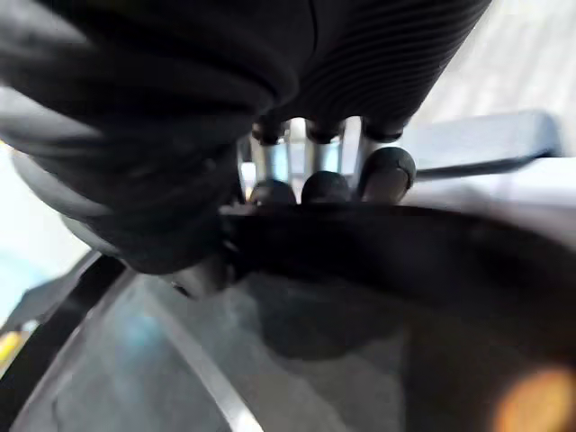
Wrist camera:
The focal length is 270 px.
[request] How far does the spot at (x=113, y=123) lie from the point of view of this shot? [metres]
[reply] 0.045
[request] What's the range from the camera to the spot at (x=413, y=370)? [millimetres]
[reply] 86
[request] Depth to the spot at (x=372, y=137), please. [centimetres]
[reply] 10.4
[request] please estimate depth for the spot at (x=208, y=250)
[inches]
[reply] 3.4
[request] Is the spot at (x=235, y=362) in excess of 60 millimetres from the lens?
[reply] Yep
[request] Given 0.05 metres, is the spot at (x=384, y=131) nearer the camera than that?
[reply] Nope
